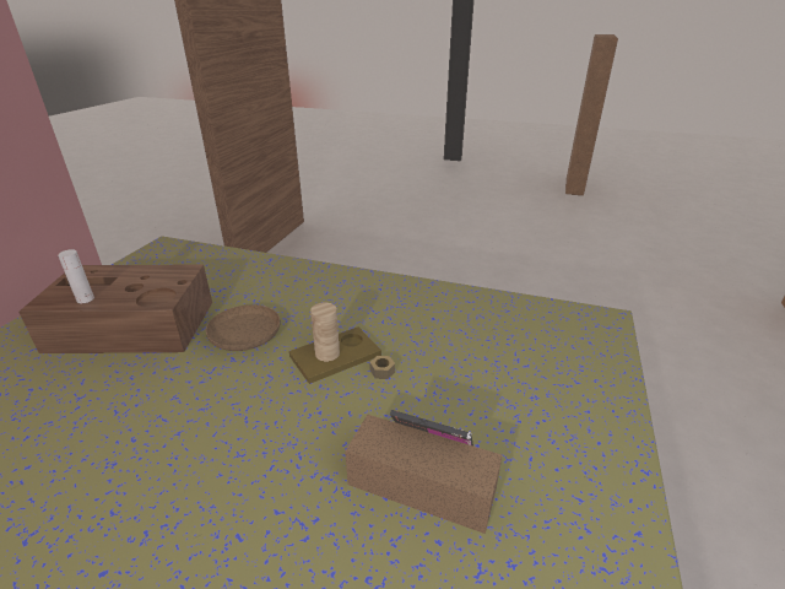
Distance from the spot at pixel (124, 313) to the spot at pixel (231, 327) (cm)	12.6
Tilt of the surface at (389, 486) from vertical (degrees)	0
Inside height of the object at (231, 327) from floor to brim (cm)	1.1
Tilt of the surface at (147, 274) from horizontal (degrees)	2
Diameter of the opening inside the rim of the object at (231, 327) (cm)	9.0
